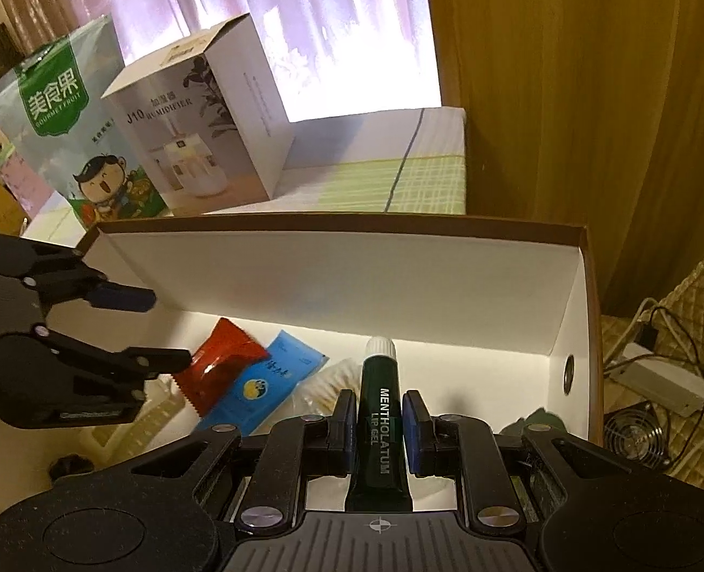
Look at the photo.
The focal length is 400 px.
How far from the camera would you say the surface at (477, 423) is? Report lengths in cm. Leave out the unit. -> 8.9
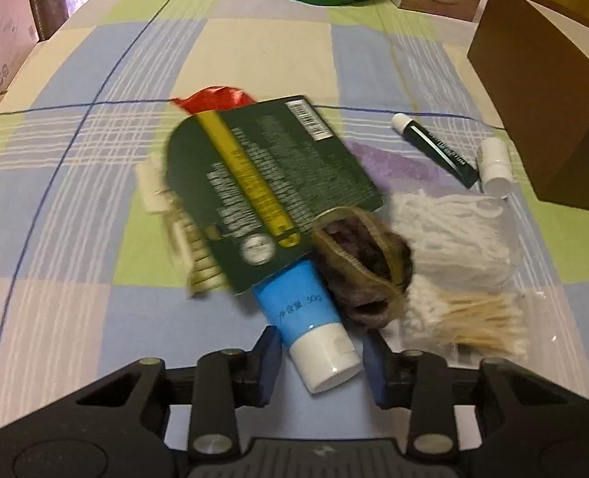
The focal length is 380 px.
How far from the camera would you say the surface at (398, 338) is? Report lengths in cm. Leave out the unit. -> 18.6
